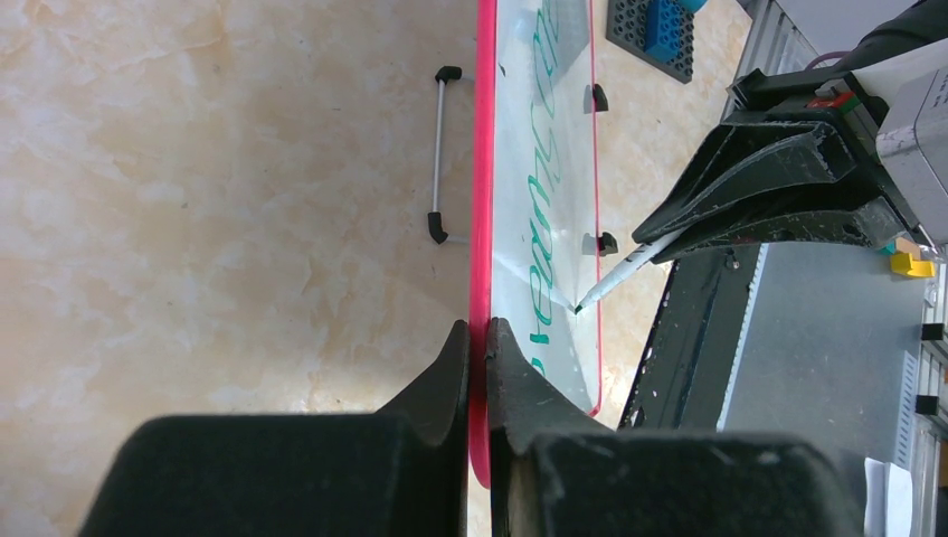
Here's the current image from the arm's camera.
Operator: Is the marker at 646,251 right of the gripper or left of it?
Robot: right
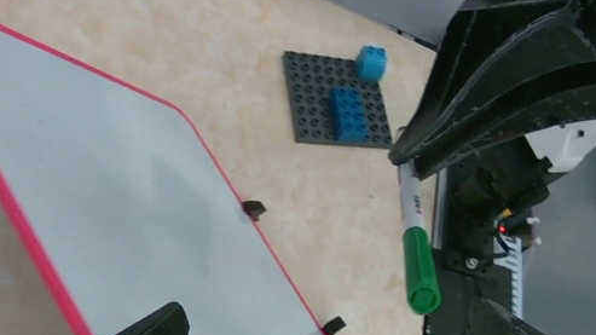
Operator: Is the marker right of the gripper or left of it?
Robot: right
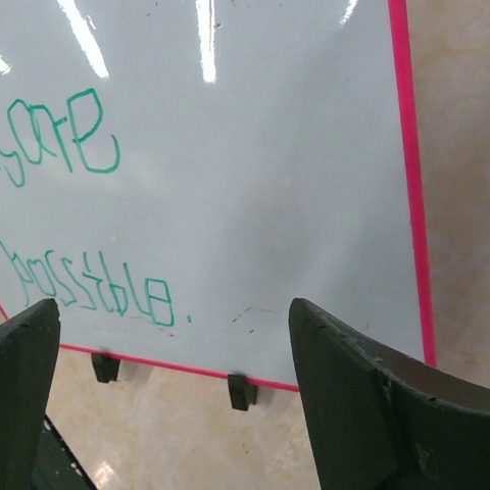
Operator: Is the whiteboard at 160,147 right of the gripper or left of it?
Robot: left
